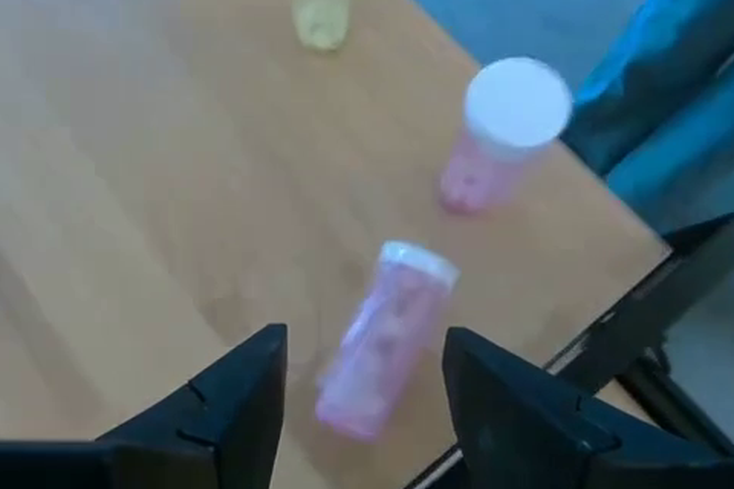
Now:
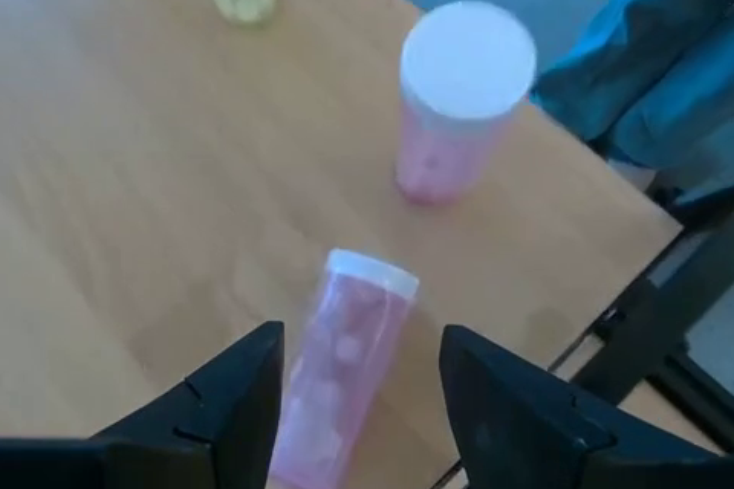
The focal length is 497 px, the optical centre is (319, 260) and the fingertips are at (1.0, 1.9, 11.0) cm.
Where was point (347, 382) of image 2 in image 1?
[390, 355]
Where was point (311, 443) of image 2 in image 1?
[357, 402]
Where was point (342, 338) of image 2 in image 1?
[389, 317]
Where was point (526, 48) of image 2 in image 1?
[562, 97]
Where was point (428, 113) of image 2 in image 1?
[486, 138]
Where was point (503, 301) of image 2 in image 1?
[520, 301]
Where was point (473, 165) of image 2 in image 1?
[507, 184]
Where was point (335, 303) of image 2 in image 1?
[388, 286]
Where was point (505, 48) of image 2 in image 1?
[545, 96]
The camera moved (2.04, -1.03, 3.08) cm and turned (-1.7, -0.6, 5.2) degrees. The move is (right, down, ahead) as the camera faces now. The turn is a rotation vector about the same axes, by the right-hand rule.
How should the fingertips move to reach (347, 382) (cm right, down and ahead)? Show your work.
Match in image 1: (390, 355)
Lens distortion: small
Without the rotation = (390, 355) rotated by (1.7, 0.6, -5.2) degrees = (403, 333)
Disparity in x = 403 - 347 = 56 px
Pixels from centre = 403 - 319 = 84 px
Depth = (focal length × move right - pixels from centre × move ahead) / disparity = (497 × 2.04 - 84 × 3.08) / 56 = (1013.88 - 258.72) / 56 = 755.16 / 56 = 13.5 cm
Right of the camera = (x - centre x) × depth / focal length = (347 - 319) × 13.5 / 497 = 0.8 cm
Down from the camera = (y - centre y) × depth / focal length = (382 - 260) × 13.5 / 497 = 3.3 cm
Offset = (right, down, depth) - fingertips = (0.8, 3.3, 13.5) - (1.0, 1.9, 11.0) = (-0.2, 1.4, 2.5) cm
If I closed now, would that point be between the fingertips? no
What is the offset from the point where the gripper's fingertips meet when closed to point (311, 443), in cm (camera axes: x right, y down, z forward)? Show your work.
Match in image 1: (357, 402)
Lens distortion: small
Without the rotation = (357, 402) rotated by (1.7, 0.6, -5.2) degrees = (374, 382)
Disparity in x = 374 - 311 = 63 px
Pixels from centre = 374 - 319 = 55 px
Depth = (focal length × move right - pixels from centre × move ahead) / disparity = (497 × 2.04 - 55 × 3.08) / 63 = (1013.88 - 169.4) / 63 = 844.48 / 63 = 13.4 cm
Right of the camera = (x - centre x) × depth / focal length = (311 - 319) × 13.4 / 497 = -0.2 cm
Down from the camera = (y - centre y) × depth / focal length = (443 - 260) × 13.4 / 497 = 4.9 cm
Offset = (right, down, depth) - fingertips = (-0.2, 4.9, 13.4) - (1.0, 1.9, 11.0) = (-1.2, 3.0, 2.4) cm
If I closed now, would that point be between the fingertips? no
